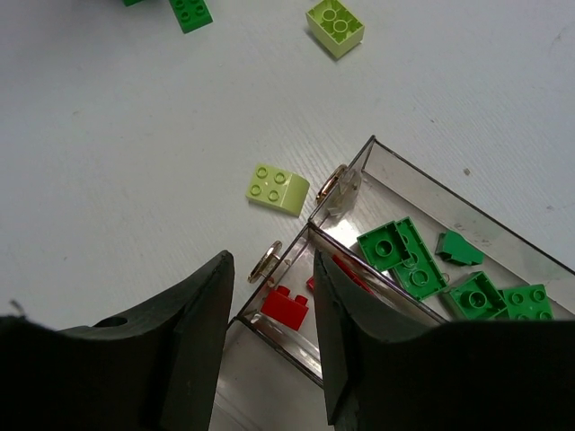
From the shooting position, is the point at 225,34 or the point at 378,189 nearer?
the point at 378,189

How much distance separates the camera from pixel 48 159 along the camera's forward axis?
1.114 ft

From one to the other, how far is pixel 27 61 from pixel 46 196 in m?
0.153

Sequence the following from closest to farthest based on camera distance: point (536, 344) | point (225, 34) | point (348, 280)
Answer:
point (536, 344) → point (348, 280) → point (225, 34)

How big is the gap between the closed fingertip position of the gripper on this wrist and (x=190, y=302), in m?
0.061

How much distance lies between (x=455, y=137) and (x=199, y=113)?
238 millimetres

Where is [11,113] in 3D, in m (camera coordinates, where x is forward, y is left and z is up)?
(0.353, 0.281, 0.109)

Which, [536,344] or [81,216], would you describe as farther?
[81,216]

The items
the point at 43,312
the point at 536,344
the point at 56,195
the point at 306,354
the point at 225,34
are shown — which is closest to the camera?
the point at 536,344

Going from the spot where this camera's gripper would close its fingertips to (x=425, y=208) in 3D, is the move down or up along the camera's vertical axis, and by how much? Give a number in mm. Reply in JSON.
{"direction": "up", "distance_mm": 27}

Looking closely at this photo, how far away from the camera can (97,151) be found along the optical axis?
1.107ft

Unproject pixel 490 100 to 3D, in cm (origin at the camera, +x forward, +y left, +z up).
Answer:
(31.9, -18.5, 11.0)

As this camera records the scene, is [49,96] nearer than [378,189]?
No

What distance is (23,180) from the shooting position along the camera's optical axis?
337mm

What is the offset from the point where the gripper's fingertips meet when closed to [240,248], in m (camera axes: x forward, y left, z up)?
(0.159, 0.035, -0.008)

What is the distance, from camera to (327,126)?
1.067 ft

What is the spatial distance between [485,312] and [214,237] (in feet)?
0.743

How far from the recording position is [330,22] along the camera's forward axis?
12.75 inches

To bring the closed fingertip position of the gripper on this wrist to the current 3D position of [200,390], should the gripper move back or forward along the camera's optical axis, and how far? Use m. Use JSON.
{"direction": "back", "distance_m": 0.053}

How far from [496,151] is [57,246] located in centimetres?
40.6

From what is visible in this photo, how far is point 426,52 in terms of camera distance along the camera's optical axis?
333mm

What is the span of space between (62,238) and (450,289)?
13.42 inches

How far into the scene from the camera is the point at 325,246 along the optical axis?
0.899 feet

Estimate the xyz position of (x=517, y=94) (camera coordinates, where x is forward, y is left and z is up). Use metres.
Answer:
(0.318, -0.209, 0.115)

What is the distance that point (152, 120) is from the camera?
0.340 m

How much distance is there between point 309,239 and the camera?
0.294 meters

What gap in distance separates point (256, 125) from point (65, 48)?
0.226m
